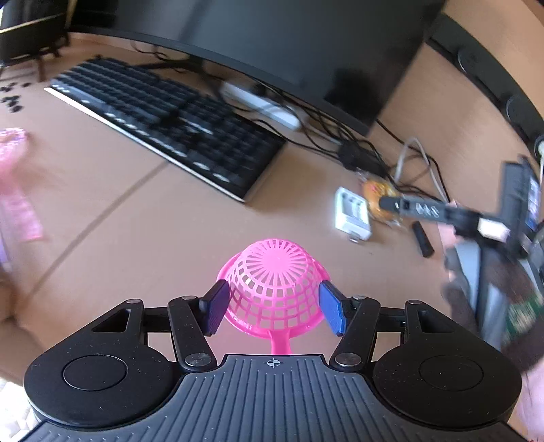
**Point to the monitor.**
column 272, row 44

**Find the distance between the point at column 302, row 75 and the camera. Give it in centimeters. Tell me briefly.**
Looking through the camera, the point at column 302, row 75 is about 33.0 cm away.

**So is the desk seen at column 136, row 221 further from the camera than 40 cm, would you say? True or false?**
false

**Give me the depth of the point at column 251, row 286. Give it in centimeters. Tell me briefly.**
The camera sees the point at column 251, row 286 at a depth of 14.4 cm.

